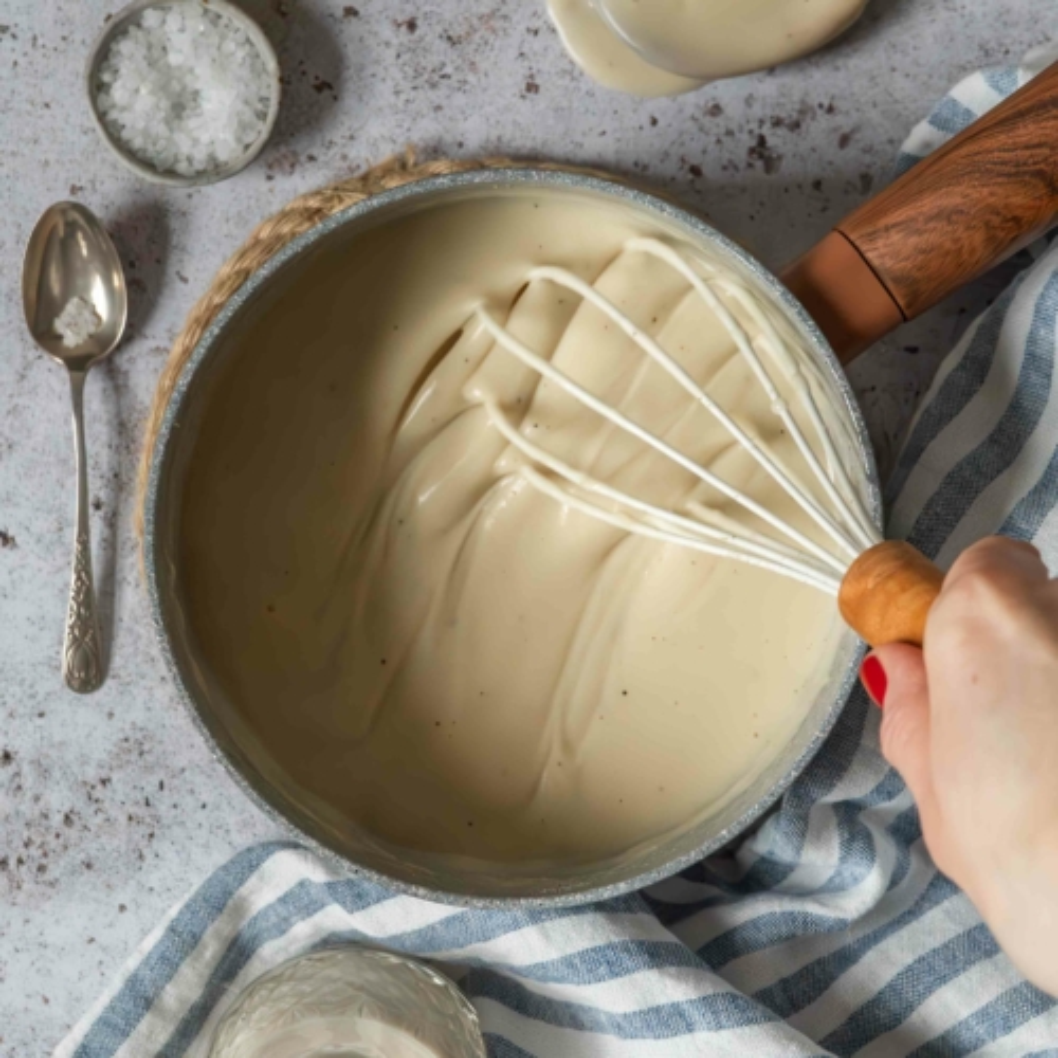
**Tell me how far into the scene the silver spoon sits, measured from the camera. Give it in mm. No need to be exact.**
579 mm

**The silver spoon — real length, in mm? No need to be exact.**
140 mm

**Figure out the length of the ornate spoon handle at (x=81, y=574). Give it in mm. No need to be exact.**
92 mm

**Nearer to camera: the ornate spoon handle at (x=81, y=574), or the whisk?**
the whisk

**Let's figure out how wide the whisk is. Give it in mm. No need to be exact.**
55 mm

